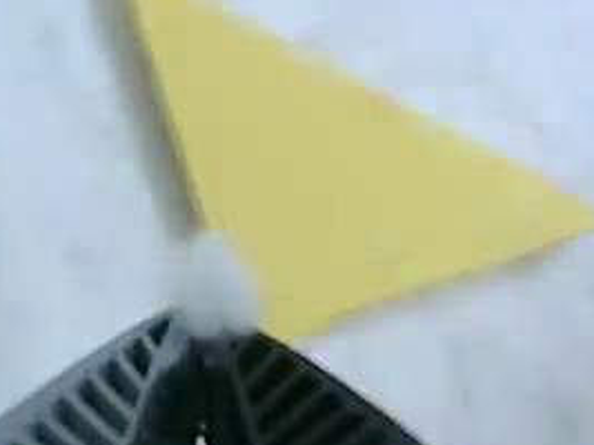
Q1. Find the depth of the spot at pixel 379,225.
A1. Roughly 6.7 in from the viewpoint.

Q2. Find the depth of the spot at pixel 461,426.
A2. Roughly 7.0 in from the viewpoint.

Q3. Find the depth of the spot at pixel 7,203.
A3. Roughly 6.6 in from the viewpoint.

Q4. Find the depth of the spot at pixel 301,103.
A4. Roughly 6.7 in from the viewpoint.

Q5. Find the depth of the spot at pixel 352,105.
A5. Roughly 6.8 in from the viewpoint.

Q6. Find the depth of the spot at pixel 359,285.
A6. Roughly 6.6 in from the viewpoint.

